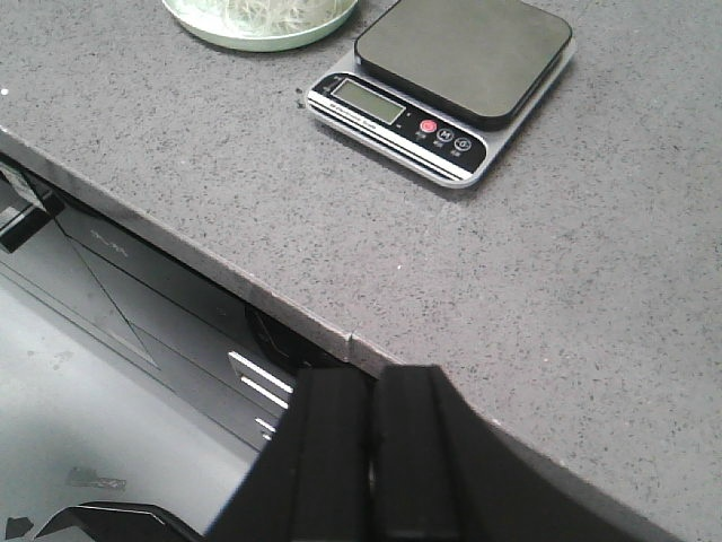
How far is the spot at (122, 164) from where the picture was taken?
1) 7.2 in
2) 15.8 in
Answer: 2
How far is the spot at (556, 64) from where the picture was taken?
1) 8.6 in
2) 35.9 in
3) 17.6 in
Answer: 3
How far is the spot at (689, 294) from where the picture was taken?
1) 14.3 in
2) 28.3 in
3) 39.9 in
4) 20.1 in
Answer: 1
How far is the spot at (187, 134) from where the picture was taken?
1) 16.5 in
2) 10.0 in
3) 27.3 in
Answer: 1
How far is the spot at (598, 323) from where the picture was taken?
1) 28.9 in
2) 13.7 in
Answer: 2
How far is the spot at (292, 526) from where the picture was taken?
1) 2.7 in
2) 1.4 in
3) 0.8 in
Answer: 1
